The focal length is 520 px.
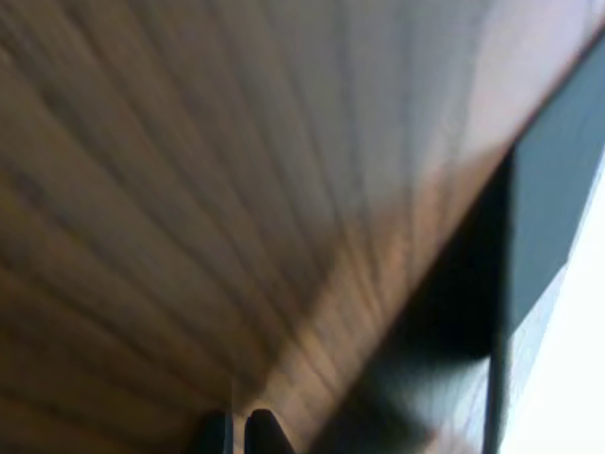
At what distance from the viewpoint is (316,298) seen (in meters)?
0.10

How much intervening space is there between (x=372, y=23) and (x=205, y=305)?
47 millimetres

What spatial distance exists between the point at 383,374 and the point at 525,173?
2.99 inches

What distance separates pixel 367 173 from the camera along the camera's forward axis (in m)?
0.10

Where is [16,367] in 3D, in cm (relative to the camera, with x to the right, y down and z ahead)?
(-3.2, 1.6, 5.4)

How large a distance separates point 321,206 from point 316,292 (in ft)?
0.07

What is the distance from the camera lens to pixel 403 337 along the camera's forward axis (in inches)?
6.42

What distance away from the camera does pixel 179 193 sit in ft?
0.20

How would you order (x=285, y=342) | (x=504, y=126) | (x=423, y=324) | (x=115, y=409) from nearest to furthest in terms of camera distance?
(x=115, y=409) < (x=285, y=342) < (x=504, y=126) < (x=423, y=324)

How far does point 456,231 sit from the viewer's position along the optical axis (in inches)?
5.89

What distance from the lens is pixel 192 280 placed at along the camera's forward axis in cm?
7.1

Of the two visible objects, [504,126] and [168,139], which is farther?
[504,126]

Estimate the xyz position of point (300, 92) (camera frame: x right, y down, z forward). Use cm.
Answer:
(-0.1, -1.8, 7.1)

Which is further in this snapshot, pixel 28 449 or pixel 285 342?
pixel 285 342

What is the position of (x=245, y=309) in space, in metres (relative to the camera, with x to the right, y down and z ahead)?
(-0.010, 0.014, 0.085)

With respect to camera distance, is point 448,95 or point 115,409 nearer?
point 115,409

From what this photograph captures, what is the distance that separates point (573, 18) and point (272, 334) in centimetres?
10.8

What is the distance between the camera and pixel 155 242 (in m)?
0.06

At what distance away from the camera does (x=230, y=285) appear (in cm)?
7.9

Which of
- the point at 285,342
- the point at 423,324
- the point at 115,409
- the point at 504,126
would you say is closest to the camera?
the point at 115,409

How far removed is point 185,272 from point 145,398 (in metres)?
0.02

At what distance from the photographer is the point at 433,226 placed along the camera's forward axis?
134 millimetres

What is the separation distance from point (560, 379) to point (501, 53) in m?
0.55
